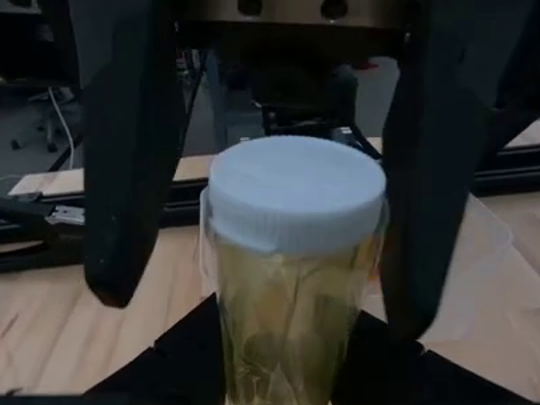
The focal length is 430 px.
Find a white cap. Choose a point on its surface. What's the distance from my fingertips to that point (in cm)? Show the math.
Where the fingertips would meet: pixel (283, 318), depth ≈ 11.0 cm
White cap: pixel (298, 185), depth ≈ 6.3 cm
Ahead = object depth - fingertip depth = 6.3 - 11.0 = -4.7 cm
Right of the fingertips ≈ -0.2 cm
Down from the fingertips ≈ -2.7 cm
Distance = sqrt(ahead^2 + right^2 + down^2) = sqrt((-4.7)^2 + (-0.2)^2 + (-2.7)^2) = 5.4 cm
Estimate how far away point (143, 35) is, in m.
0.07
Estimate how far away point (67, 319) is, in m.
0.36
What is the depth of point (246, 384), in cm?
8.3
